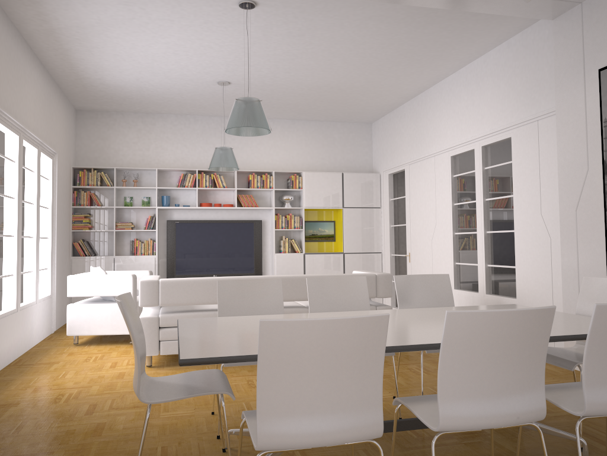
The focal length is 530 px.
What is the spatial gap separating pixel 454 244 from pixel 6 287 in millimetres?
5479

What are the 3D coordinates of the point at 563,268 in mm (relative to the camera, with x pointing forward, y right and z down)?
(4970, 2458, 488)

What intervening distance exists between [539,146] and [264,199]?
5.16 metres

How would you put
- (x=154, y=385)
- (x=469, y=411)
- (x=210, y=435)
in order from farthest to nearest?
(x=210, y=435) → (x=154, y=385) → (x=469, y=411)

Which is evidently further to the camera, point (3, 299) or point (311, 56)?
point (311, 56)

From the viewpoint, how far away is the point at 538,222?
18.2 feet

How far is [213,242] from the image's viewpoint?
30.3ft

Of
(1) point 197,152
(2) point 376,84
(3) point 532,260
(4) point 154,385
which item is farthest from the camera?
(1) point 197,152

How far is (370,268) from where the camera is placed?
31.7 ft

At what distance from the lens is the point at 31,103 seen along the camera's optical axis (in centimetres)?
613

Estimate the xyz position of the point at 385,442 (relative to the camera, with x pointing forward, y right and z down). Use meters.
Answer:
(3.12, 0.49, 1.34)

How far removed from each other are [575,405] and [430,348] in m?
0.67

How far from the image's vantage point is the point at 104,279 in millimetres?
6267

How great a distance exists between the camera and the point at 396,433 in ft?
10.7

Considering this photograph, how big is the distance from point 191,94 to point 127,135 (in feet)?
5.80

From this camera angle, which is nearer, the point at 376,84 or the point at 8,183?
the point at 8,183

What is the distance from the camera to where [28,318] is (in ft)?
19.8

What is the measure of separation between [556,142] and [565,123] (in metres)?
0.38

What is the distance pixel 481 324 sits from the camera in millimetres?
1965

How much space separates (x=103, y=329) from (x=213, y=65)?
356cm

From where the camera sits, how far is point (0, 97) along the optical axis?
5.05 metres

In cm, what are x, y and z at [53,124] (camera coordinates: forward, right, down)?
(724, -345, -127)

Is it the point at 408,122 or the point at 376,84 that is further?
the point at 408,122
